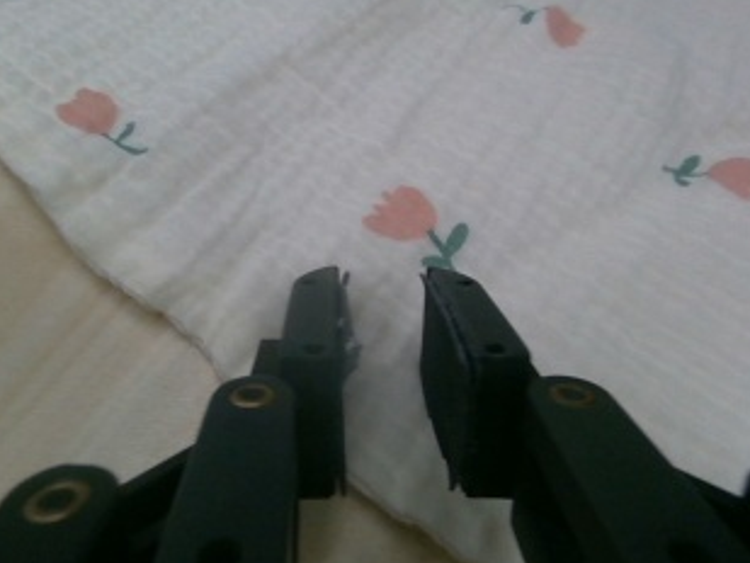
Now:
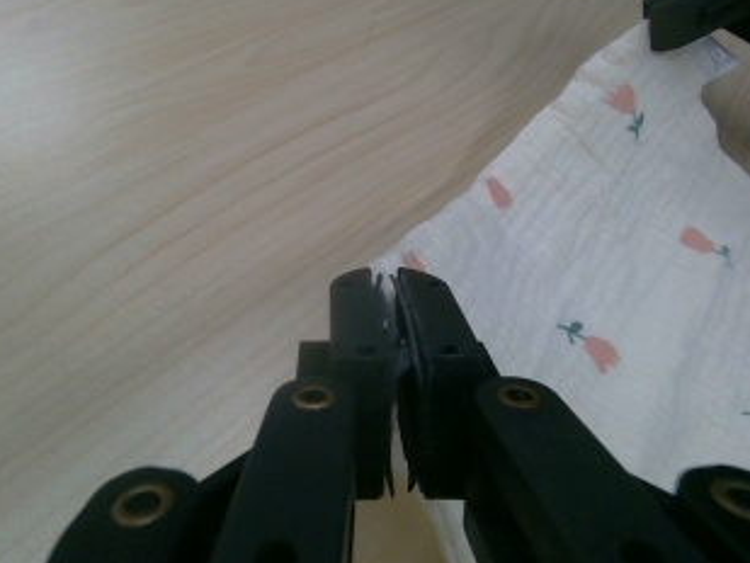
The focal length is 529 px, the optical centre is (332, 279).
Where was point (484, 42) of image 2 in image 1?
out of view
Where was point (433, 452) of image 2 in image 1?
on the gripper
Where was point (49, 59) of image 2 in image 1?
out of view
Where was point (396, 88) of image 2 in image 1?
out of view
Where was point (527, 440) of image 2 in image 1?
on the gripper
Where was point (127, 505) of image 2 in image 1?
on the gripper
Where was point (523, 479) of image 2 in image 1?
on the gripper
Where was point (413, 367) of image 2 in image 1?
on the gripper
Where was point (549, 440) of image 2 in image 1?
on the gripper
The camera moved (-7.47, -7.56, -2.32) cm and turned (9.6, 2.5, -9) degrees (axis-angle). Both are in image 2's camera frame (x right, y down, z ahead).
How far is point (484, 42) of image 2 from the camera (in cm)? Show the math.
In image 1: out of view, so can't triangulate
Depth ≈ 32.2 cm
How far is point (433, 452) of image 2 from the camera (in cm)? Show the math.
In image 1: it moves with the camera, so can't triangulate
Depth ≈ 7.9 cm
